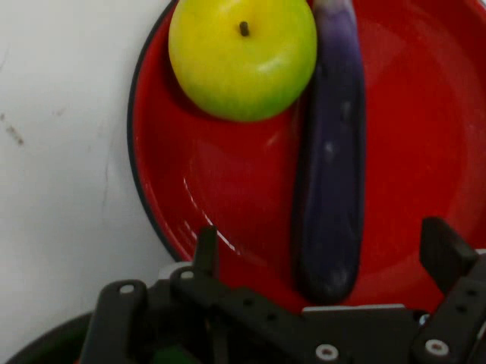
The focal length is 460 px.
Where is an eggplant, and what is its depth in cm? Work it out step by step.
Pixel: (335, 167)
Endpoints: (300, 150), (366, 153)
Apparent size = √((366 − 300)² + (153 − 150)²) = 66 px
Actual size ≈ 3.5 cm
Depth = focal length × actual size ÷ apparent size = 460 × 3.5 ÷ 66 = 24.4 cm
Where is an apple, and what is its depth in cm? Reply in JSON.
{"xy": [244, 58], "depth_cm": 23.1}
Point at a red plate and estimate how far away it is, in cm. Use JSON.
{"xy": [426, 113], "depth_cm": 29.0}
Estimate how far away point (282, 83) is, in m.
0.239
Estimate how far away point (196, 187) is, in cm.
27.3
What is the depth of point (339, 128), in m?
0.245
